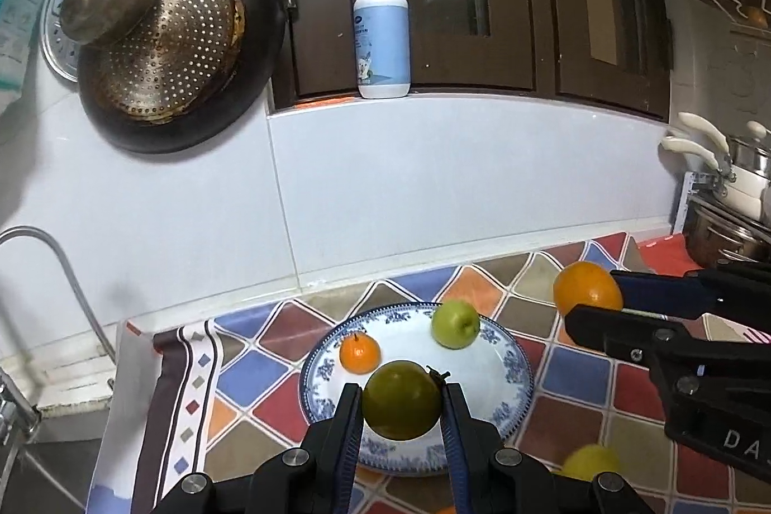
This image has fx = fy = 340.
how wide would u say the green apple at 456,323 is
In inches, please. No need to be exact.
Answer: 2
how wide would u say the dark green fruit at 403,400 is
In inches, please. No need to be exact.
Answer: 1
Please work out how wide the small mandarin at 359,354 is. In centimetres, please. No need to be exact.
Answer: 4
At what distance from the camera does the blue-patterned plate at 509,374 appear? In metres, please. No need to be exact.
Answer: 0.31
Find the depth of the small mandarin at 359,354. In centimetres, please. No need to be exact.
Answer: 32
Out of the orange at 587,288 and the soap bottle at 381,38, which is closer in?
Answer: orange
